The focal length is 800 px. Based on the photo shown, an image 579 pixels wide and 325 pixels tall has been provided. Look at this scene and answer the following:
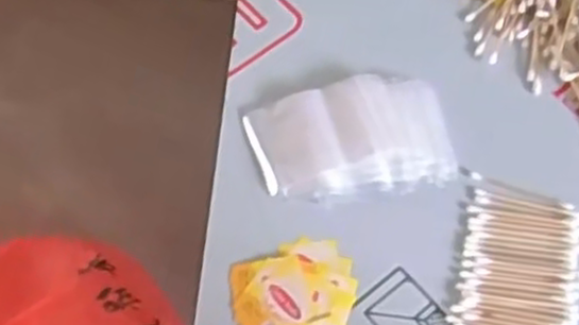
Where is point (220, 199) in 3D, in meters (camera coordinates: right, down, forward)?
(-0.049, 0.026, 0.567)

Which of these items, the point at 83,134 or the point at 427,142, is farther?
the point at 83,134

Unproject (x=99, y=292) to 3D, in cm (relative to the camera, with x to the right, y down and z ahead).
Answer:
(-17.5, 12.0, 72.6)

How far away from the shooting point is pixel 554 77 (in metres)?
0.621

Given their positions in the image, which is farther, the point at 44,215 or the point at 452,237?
the point at 44,215

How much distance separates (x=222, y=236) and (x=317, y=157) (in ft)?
0.287

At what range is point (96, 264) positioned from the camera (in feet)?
2.510

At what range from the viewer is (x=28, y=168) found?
1071 mm

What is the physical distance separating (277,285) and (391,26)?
234mm

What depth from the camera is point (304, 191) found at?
566 mm

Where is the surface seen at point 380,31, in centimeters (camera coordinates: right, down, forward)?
(7.2, -10.4, 63.9)

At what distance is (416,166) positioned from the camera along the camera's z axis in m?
0.578

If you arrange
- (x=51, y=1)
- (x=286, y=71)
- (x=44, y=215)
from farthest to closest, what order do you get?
(x=51, y=1), (x=44, y=215), (x=286, y=71)

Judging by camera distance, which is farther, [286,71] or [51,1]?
[51,1]

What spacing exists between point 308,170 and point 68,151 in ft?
1.991

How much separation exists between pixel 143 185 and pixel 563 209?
2.107ft

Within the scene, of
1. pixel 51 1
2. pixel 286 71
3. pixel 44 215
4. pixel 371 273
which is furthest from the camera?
pixel 51 1

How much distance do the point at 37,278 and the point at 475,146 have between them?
435mm

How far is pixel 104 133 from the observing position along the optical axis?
110.0 cm

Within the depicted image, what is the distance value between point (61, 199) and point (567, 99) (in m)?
0.691

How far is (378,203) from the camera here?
0.567m

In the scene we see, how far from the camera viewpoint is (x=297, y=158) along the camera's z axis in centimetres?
57.5

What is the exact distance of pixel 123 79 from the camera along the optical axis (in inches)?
44.68
